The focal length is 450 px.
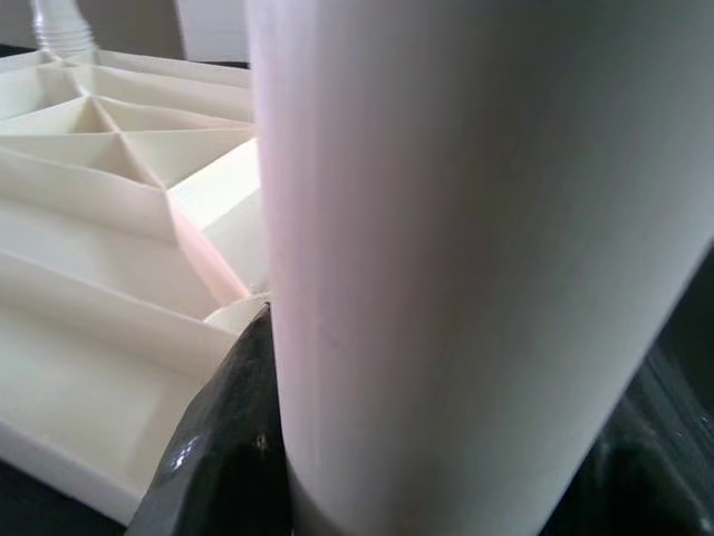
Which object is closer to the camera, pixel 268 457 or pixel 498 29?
pixel 498 29

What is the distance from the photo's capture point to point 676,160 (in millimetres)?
44

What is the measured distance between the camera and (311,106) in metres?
0.048

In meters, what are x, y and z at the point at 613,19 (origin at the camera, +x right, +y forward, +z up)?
(0.021, 0.037, 0.020)

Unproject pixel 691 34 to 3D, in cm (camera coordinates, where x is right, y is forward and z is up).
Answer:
(2.8, 3.9, 2.0)

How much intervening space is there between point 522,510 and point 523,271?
3.2 centimetres

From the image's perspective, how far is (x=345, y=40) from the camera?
1.71 inches

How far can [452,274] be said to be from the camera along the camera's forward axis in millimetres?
49

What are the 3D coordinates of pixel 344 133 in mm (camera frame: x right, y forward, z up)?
(-1, 47, 13)

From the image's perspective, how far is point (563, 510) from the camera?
0.058 metres

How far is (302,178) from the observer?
0.172 ft

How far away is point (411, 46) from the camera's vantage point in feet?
0.134

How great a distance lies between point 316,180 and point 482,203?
0.061ft

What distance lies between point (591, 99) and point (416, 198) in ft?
0.059

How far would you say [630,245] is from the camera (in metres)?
0.048

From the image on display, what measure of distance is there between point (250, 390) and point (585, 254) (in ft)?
0.147

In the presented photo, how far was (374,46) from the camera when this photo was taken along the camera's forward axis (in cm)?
4.2

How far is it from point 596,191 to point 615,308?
16 millimetres
